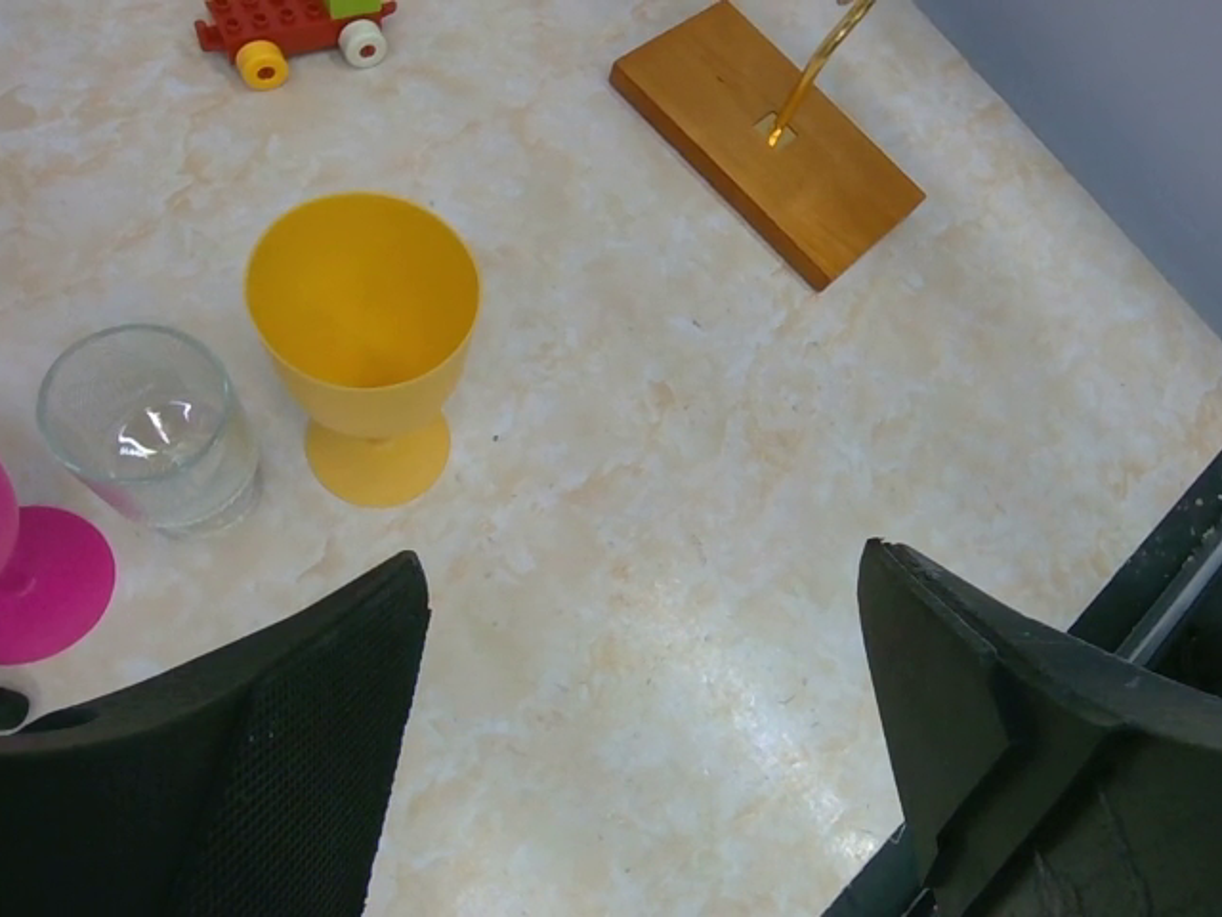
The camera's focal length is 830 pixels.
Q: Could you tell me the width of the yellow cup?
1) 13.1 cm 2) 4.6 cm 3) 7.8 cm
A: 3
